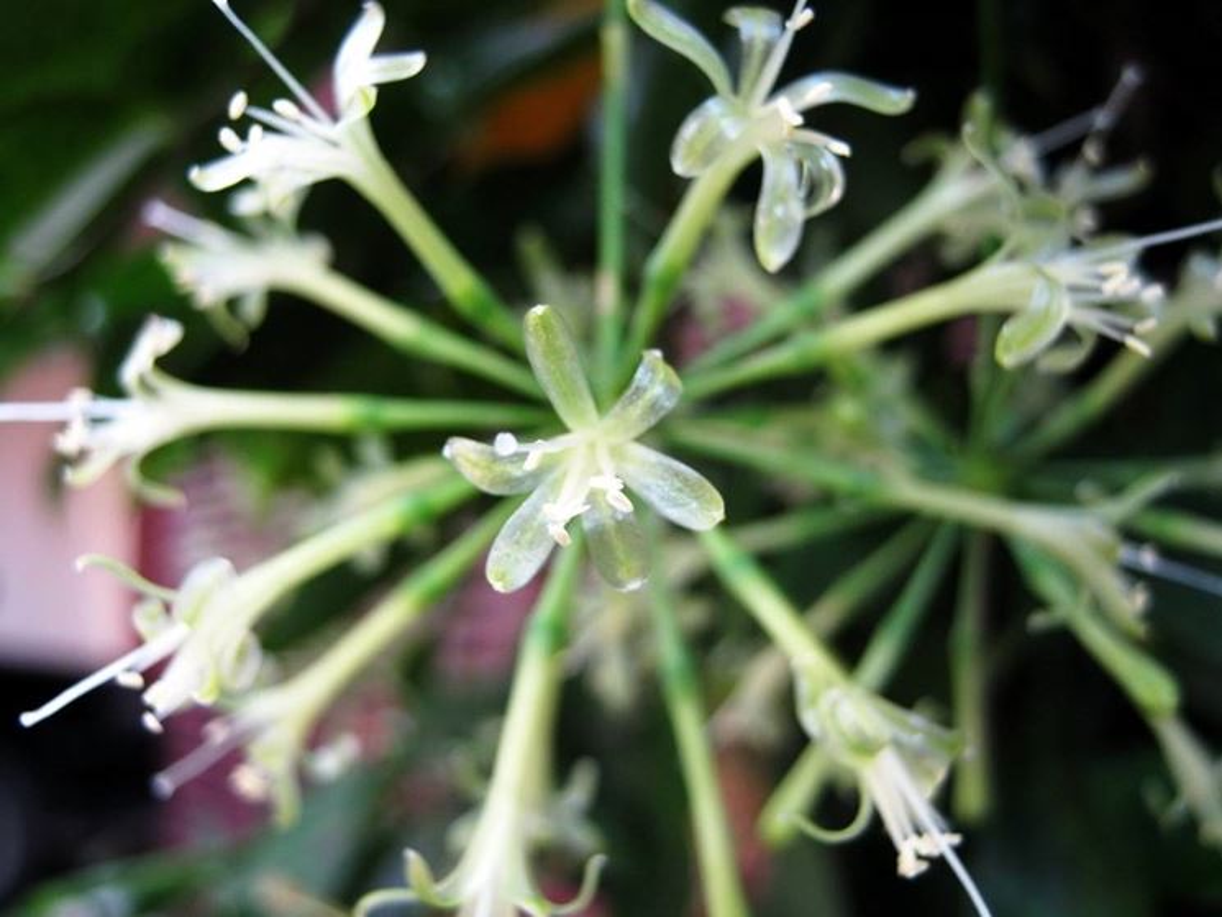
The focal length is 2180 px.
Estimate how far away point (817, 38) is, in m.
0.16
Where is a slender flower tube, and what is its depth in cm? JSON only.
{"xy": [235, 611], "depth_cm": 12.9}
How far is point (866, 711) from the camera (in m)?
0.12
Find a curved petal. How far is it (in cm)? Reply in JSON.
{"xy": [847, 94], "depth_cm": 12.2}
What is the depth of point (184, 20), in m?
0.19
